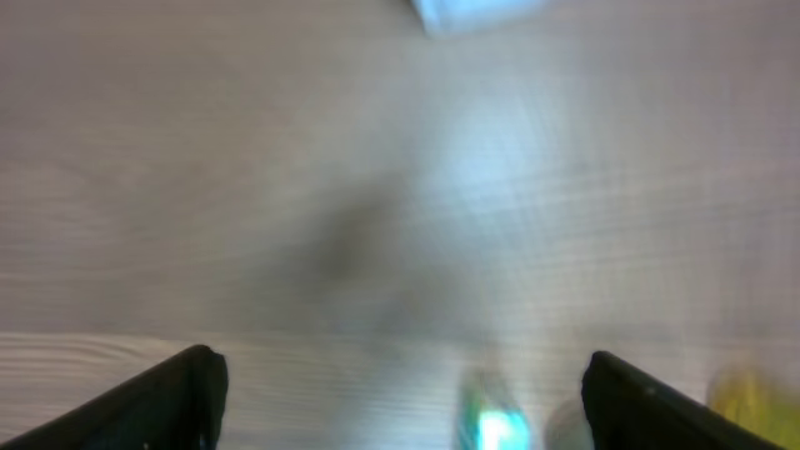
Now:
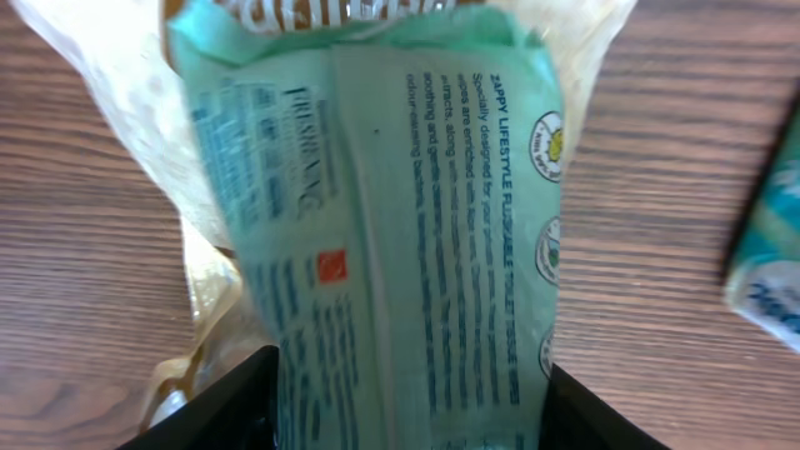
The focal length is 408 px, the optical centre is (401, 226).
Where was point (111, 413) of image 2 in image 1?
out of view
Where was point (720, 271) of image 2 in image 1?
out of view
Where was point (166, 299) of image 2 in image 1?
out of view
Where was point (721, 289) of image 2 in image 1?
out of view
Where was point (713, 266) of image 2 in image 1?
out of view
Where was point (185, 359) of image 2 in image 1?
out of view
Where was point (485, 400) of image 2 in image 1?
out of view
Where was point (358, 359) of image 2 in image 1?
out of view
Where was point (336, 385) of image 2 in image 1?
out of view
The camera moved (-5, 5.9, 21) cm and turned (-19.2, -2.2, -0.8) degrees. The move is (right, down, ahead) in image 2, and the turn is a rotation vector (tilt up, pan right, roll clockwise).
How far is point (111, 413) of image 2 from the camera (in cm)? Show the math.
Match in image 1: out of view, so can't triangulate
Estimated depth: about 18.0 cm
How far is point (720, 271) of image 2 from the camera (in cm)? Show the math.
Match in image 1: out of view, so can't triangulate
Estimated depth: about 13.2 cm
